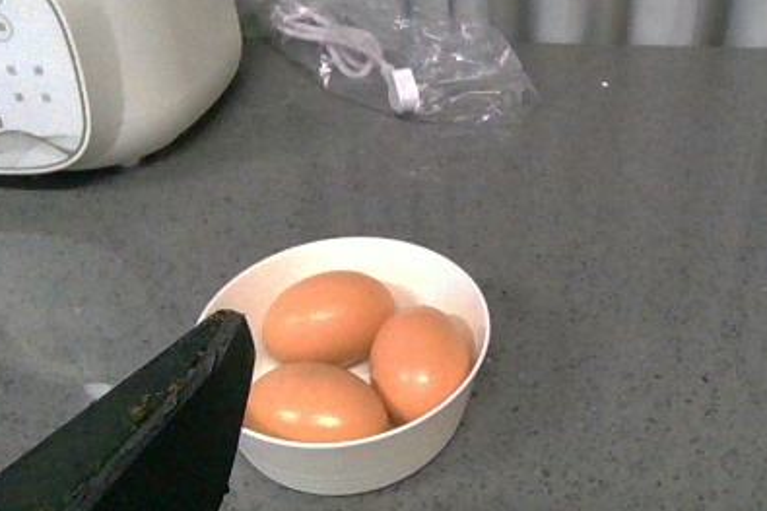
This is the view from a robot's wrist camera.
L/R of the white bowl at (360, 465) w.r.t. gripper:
left
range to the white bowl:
274 mm
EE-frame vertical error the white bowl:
down: 160 mm
